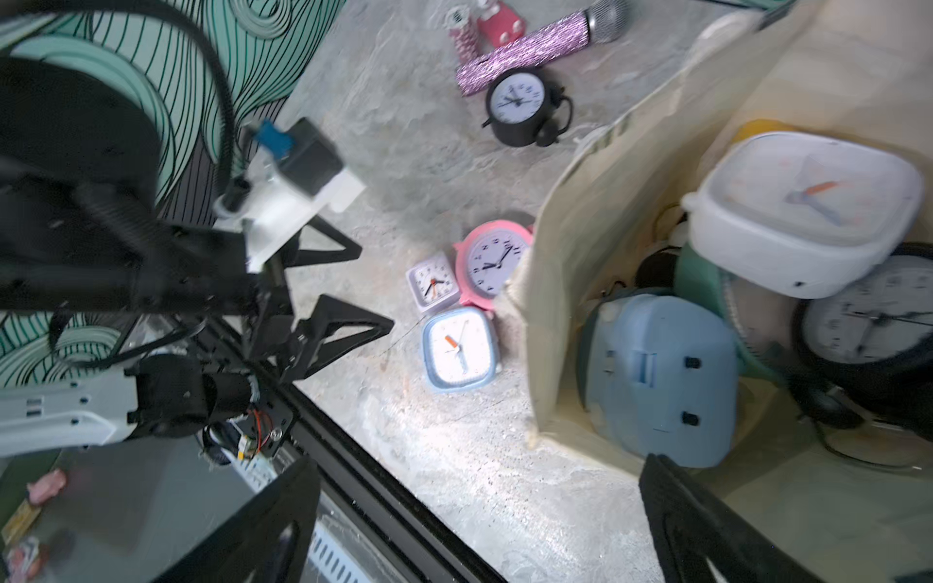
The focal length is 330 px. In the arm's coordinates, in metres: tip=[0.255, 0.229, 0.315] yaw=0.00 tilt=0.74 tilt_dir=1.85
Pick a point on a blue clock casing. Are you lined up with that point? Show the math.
Blue clock casing: at (656, 373)
Spot straight below the gripper: (541, 400)
Offset right in the image ≈ 0.077 m
Offset up in the image ≈ 0.028 m
Image right, in the arm's axes = (cos(yaw), sin(yaw)) = (cos(0.00), sin(0.00)) = (1.000, 0.000)
Image up, in the arm's axes = (-sin(yaw), cos(yaw)) = (0.000, 1.000)
Move = offset right × image right + offset up × image up = 0.077 × (1.000, 0.000) + 0.028 × (0.000, 1.000) = (0.077, 0.028) m
New position = tip + move = (0.255, 0.229) + (0.077, 0.028) = (0.332, 0.257) m
Distance to move = √(0.077² + 0.028²) = 0.082 m
Lined up (within 0.02 m)? 0.082 ≥ 0.02, so no
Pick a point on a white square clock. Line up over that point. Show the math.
White square clock: at (808, 213)
Spot straight below the gripper: (541, 400)
Offset right in the image ≈ 0.175 m
Offset up in the image ≈ 0.116 m
Image right, in the arm's axes = (cos(yaw), sin(yaw)) = (cos(0.00), sin(0.00)) = (1.000, 0.000)
Image up, in the arm's axes = (-sin(yaw), cos(yaw)) = (0.000, 1.000)
Move = offset right × image right + offset up × image up = 0.175 × (1.000, 0.000) + 0.116 × (0.000, 1.000) = (0.175, 0.116) m
New position = tip + move = (0.255, 0.229) + (0.175, 0.116) = (0.430, 0.345) m
Distance to move = √(0.175² + 0.116²) = 0.210 m
Lined up before the move (within 0.02 m)? 0.210 ≥ 0.02, so no
